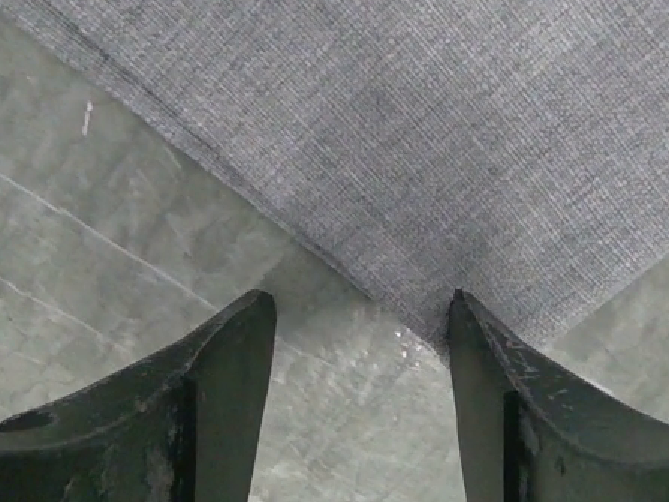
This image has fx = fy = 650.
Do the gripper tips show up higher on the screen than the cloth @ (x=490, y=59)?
no

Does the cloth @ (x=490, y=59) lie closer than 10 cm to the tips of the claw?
yes

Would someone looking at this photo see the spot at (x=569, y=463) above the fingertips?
no

